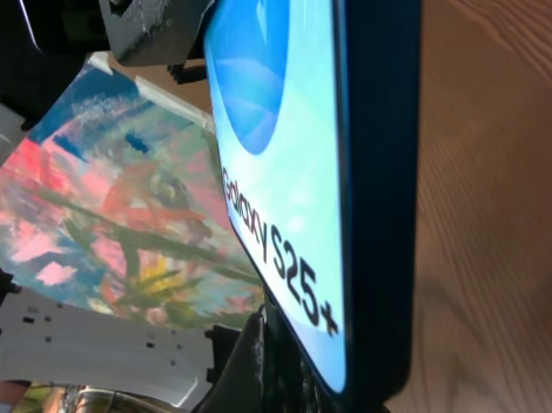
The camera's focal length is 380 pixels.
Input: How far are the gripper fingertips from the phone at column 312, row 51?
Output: Around 7.5 cm to the phone at column 312, row 51.
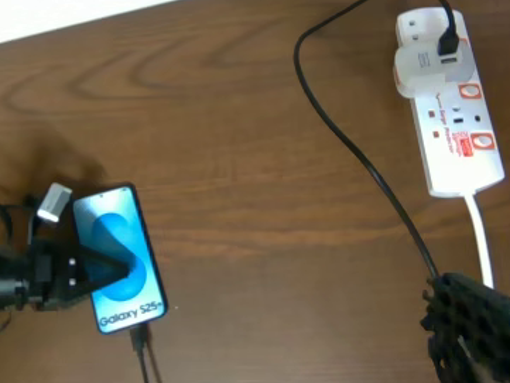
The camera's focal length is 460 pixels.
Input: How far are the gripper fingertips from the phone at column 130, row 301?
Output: Around 43.8 cm to the phone at column 130, row 301.
